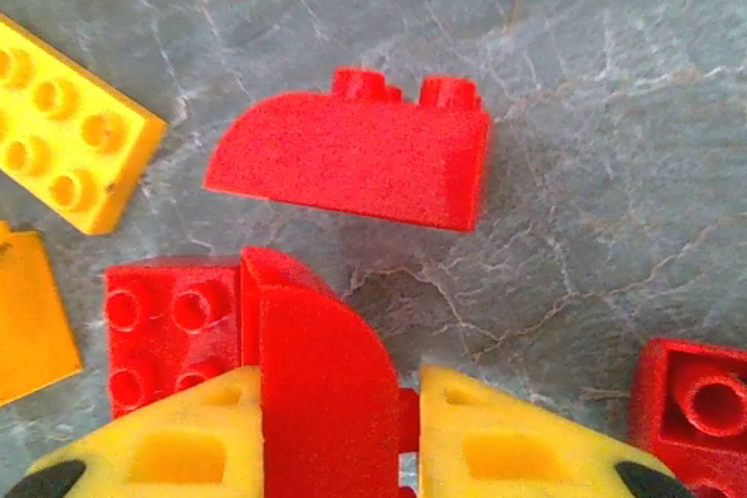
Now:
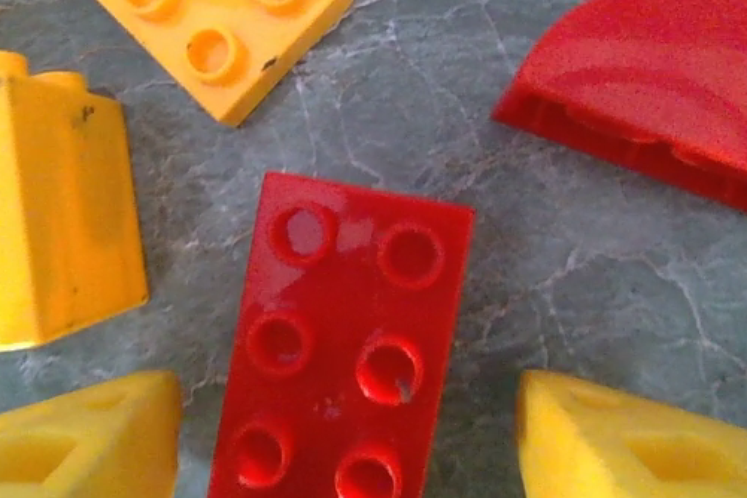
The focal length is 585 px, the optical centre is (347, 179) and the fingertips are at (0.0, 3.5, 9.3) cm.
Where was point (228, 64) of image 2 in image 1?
[78, 197]
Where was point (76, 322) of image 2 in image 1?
[9, 396]
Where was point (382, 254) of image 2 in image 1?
[174, 314]
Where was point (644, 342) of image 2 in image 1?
[418, 333]
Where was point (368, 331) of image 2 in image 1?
[178, 368]
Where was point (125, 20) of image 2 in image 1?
[18, 178]
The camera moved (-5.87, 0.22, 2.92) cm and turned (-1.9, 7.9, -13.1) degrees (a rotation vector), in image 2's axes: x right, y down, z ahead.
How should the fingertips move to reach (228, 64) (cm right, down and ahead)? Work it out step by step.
Match in image 1: (78, 197)
Lens distortion: small
Without the rotation = (78, 197) rotated by (1.9, -7.9, 13.1) degrees = (-21, 102)
Shift in x = -21 - 228 = -249 px
Pixels from centre = -21 - 347 = -368 px
Depth = (focal length · move right - pixels from centre · move ahead) / shift = (585 · (-5.87) - (-368) · 2.92) / (-249) = (-3433.95 - (-1074.56)) / (-249) = -2359.39 / (-249) = 9.5 cm
Right of the camera = (x - centre x) · depth / focal length = (228 - 347) · 9.5 / 585 = -1.9 cm
Down from the camera = (y - centre y) · depth / focal length = (64 - 179) · 9.5 / 585 = -1.9 cm
From the fingertips = (right, down, depth) - fingertips = (-1.9, -1.9, 9.5) - (0.0, 3.5, 9.3) = (-1.9, -5.4, 0.2) cm
Would closing now pinch that exact spot? no
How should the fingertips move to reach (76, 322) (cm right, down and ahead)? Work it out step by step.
Match in image 1: (9, 396)
Lens distortion: small
Without the rotation = (9, 396) rotated by (1.9, -7.9, 13.1) degrees = (-148, 296)
Shift in x = -148 - 76 = -224 px
Pixels from centre = -148 - 347 = -495 px
Depth = (focal length · move right - pixels from centre · move ahead) / shift = (585 · (-5.87) - (-495) · 2.92) / (-224) = (-3433.95 - (-1445.4)) / (-224) = -1988.55 / (-224) = 8.9 cm
Right of the camera = (x - centre x) · depth / focal length = (76 - 347) · 8.9 / 585 = -4.1 cm
Down from the camera = (y - centre y) · depth / focal length = (322 - 179) · 8.9 / 585 = 2.2 cm
From the fingertips = (right, down, depth) - fingertips = (-4.1, 2.2, 8.9) - (0.0, 3.5, 9.3) = (-4.1, -1.3, -0.4) cm
Would closing now pinch that exact spot? maybe
